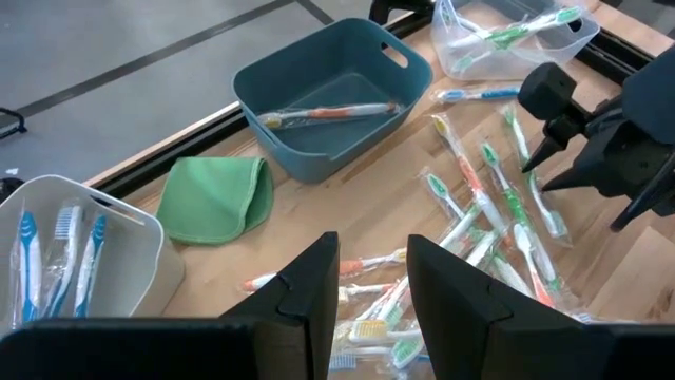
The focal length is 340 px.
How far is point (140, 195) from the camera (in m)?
0.368
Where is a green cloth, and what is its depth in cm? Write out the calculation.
Location: (218, 188)
Endpoints: (160, 201), (272, 201)
Size in pixels = 272 - 160 = 112 px
Actual size ~ 11.3 cm
Depth = focal length * actual size / size in pixels = 340 * 11.3 / 112 = 34.3 cm
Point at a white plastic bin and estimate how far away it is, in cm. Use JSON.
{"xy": [141, 267], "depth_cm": 32.5}
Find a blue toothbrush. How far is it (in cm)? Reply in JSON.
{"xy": [97, 236], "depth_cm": 30.4}
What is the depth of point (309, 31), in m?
1.833
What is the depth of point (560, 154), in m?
0.440
